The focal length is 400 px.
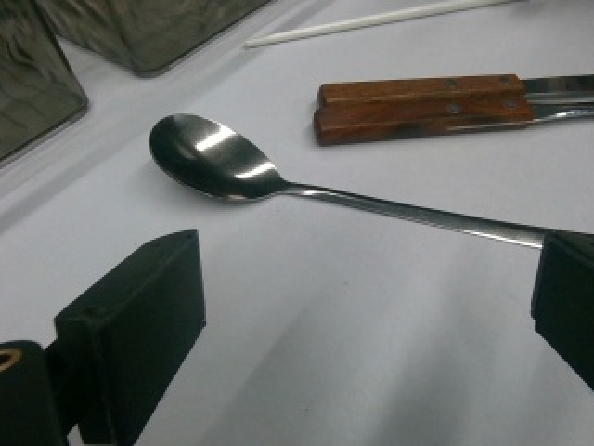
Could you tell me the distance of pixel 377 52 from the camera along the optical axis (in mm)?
220

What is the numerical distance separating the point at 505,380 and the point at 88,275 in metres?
0.14

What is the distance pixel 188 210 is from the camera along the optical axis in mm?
160

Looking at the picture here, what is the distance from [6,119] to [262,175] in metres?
0.11

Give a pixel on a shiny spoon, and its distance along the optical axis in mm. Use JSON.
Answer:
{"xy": [218, 162], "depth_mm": 157}

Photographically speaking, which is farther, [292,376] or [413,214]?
[413,214]

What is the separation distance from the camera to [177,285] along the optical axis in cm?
8.0

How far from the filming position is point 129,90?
20.6cm

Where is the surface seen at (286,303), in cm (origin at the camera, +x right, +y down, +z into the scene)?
(-0.3, 2.7, 13.5)

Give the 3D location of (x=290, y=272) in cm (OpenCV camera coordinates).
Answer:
(-0.2, 1.7, 14.2)

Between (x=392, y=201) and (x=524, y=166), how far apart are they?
0.06 meters

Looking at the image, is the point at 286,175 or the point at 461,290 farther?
the point at 286,175

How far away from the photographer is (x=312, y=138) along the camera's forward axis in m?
0.18

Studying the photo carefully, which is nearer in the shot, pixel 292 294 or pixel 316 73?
pixel 292 294

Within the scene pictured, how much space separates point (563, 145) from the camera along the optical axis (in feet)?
0.57

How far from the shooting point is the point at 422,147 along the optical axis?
175 millimetres

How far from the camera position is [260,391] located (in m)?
0.12

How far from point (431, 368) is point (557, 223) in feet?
0.26
